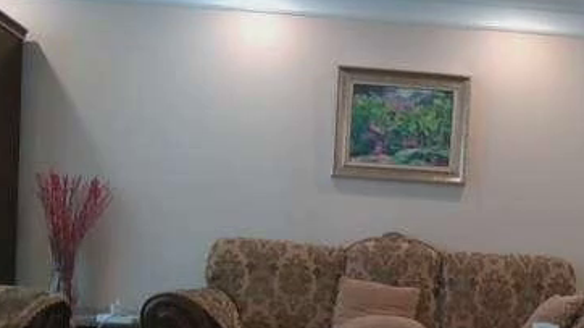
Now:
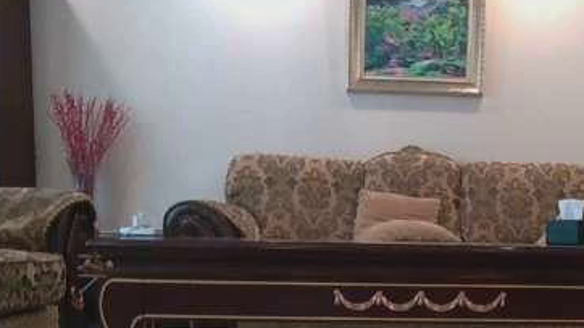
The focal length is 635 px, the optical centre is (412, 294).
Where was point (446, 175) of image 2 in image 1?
[426, 264]
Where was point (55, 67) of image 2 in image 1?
[43, 143]
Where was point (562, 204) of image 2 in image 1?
[536, 321]
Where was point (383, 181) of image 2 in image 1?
[363, 269]
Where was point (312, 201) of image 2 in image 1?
[292, 287]
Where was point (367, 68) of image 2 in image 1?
[352, 155]
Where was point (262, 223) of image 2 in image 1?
[241, 308]
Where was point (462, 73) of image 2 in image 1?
[445, 162]
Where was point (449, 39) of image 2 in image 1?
[433, 130]
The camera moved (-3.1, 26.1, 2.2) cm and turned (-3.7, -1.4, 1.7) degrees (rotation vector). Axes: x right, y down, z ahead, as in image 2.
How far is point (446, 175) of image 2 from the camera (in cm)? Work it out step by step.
In image 1: (426, 264)
Lens distortion: small
With the camera's turn undone = (426, 264) rotated by (3.7, 1.4, -1.7) degrees = (440, 222)
Disparity in y = 222 - 175 = 47 px
Pixels from centre = 222 - 294 = -72 px
Depth = (focal length * move down - pixels from centre * move ahead) / disparity = (635 * 26.1 - (-72) * 2.2) / 47 = (16573.5 - (-158.4)) / 47 = 16731.9 / 47 = 356.0 cm
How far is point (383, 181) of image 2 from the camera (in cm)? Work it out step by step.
In image 1: (363, 269)
Lens distortion: small
With the camera's turn undone = (363, 269) rotated by (3.7, 1.4, -1.7) degrees = (377, 229)
Disparity in y = 229 - 181 = 48 px
Pixels from centre = 229 - 294 = -65 px
Depth = (focal length * move down - pixels from centre * move ahead) / disparity = (635 * 26.1 - (-65) * 2.2) / 48 = (16573.5 - (-143)) / 48 = 16716.5 / 48 = 348.3 cm
